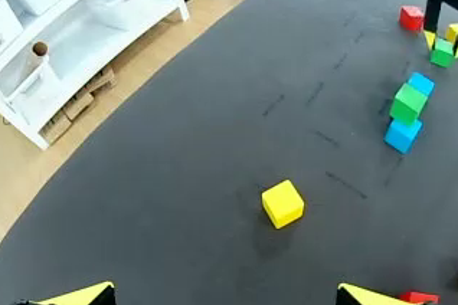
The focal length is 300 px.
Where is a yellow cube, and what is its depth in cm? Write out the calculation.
Position in the image: (283, 200)
Endpoints: (273, 186), (292, 220)
Span in pixels = sqrt((292 - 273)^2 + (220 - 186)^2) = 39 px
Real span ≈ 3.7 cm
Distance = focal length * real span / span in pixels = 300 * 3.7 / 39 = 28.5 cm
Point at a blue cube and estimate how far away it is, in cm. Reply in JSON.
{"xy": [401, 135], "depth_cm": 28.5}
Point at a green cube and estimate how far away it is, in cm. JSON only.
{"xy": [409, 99], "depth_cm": 26.4}
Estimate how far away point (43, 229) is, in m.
0.348
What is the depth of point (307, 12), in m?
0.434
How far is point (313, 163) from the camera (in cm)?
32.0
